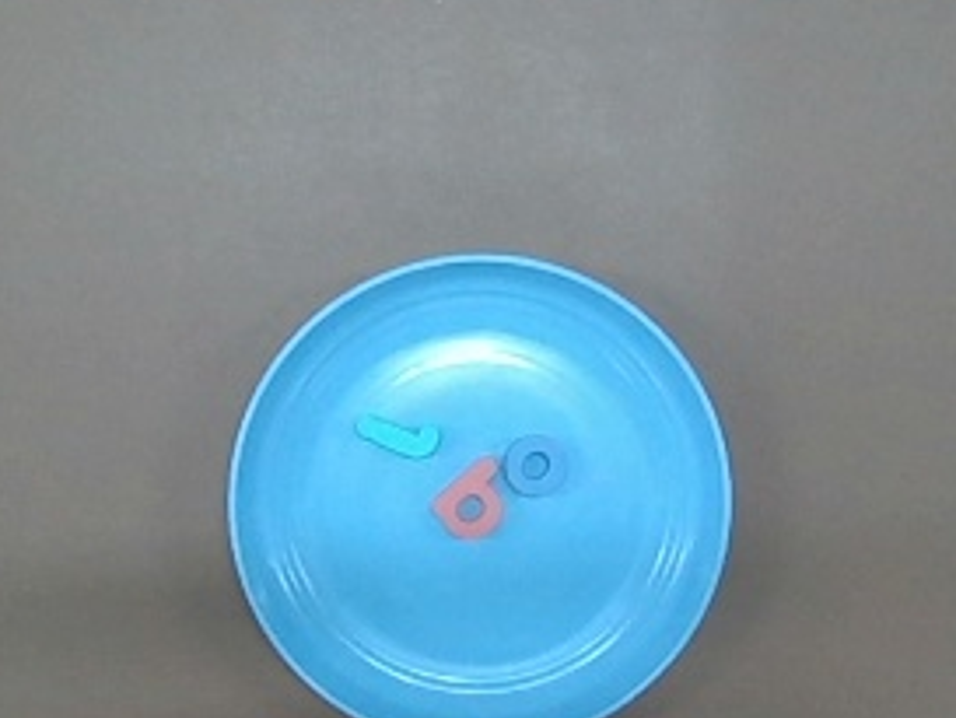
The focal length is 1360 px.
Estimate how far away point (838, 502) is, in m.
0.561
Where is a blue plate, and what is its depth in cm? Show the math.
Pixel: (481, 488)
Edges: (229, 502), (730, 502)
Apparent size = 730 - 229 = 501 px
Actual size ≈ 19.7 cm
Distance = focal length × actual size / apparent size = 1360 × 19.7 / 501 = 53.5 cm
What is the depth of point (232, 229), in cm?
54.4
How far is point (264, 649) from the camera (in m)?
0.564
